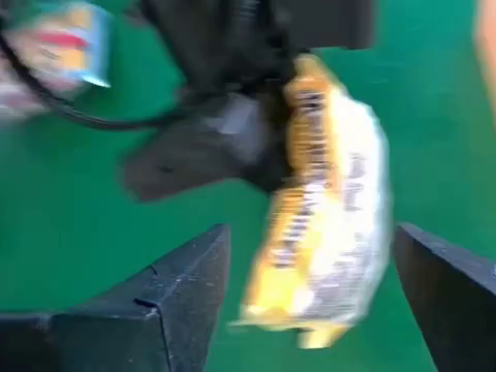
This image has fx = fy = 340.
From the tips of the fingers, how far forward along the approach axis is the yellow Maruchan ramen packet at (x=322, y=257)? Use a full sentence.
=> The yellow Maruchan ramen packet at (x=322, y=257) lies ahead of the gripper tips, along the gripper axis, by 0.8 cm.
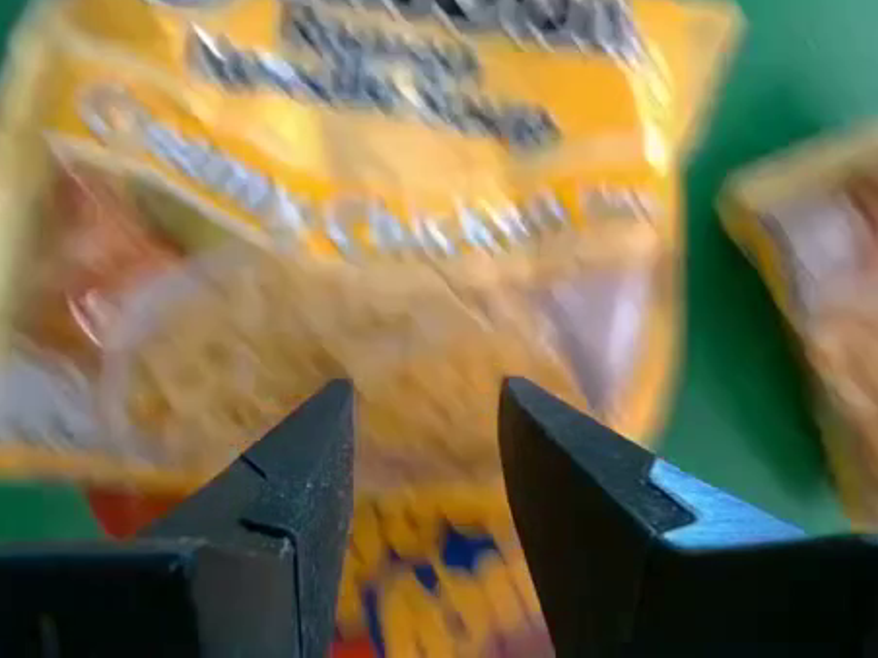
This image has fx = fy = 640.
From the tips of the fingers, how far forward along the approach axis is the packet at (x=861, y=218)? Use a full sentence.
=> The packet at (x=861, y=218) lies ahead of the gripper tips, along the gripper axis, by 5.9 cm.
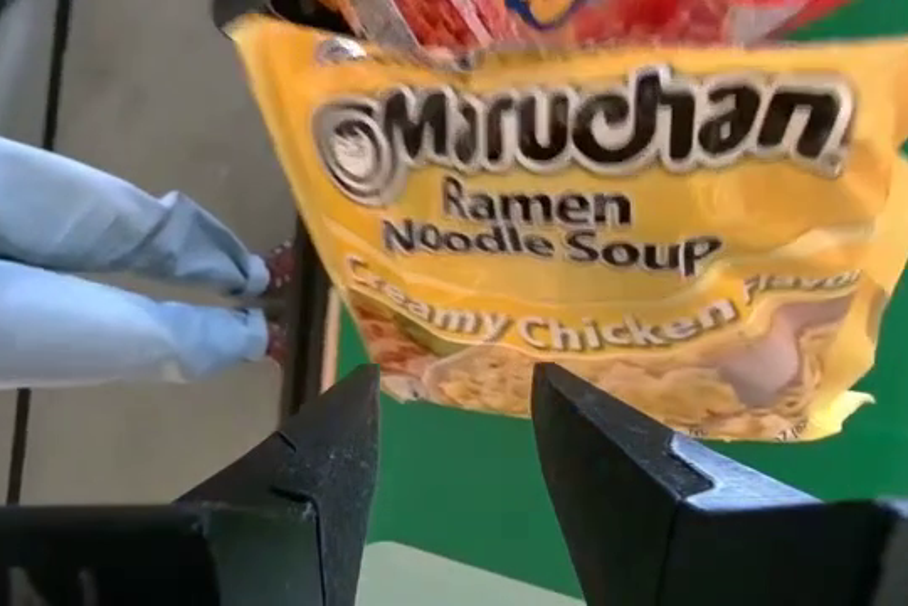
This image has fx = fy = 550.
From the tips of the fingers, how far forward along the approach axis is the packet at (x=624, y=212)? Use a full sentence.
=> The packet at (x=624, y=212) lies ahead of the gripper tips, along the gripper axis, by 0.9 cm.
